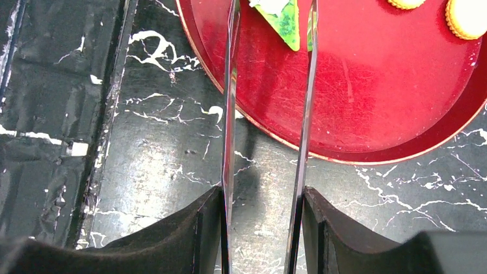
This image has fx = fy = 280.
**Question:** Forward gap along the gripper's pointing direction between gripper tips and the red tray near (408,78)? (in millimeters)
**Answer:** ~139 millimeters

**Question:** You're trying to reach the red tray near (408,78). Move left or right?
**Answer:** right

